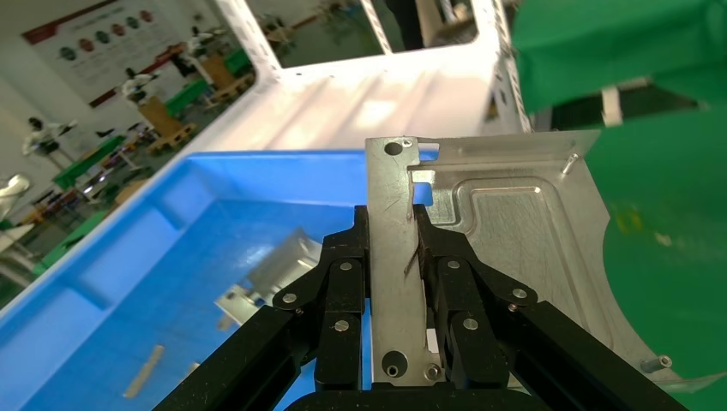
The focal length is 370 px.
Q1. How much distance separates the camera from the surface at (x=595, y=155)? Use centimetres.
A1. 73 cm

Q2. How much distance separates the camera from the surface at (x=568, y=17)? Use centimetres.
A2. 132 cm

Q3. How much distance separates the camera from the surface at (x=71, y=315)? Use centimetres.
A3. 37 cm

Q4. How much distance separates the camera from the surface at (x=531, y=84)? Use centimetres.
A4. 143 cm

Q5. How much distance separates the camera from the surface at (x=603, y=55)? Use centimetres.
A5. 127 cm

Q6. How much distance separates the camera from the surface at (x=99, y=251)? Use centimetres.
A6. 39 cm

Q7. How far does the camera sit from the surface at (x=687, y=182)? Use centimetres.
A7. 59 cm

